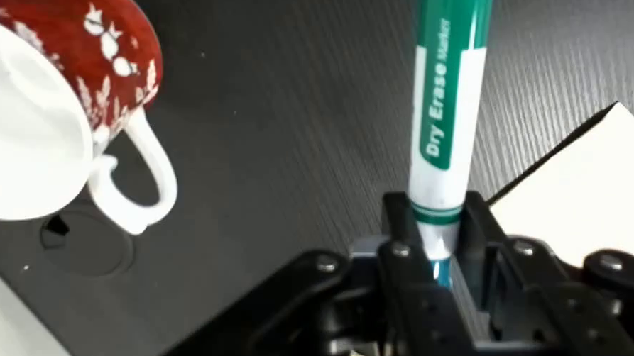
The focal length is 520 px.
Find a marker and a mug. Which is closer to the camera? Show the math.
Marker: at (451, 68), depth ≈ 13.0 cm
Mug: at (89, 40), depth ≈ 21.9 cm
Depths: 13.0 < 21.9
Closer: marker
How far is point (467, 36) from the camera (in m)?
0.126
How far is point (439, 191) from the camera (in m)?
0.150
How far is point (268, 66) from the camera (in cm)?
27.8
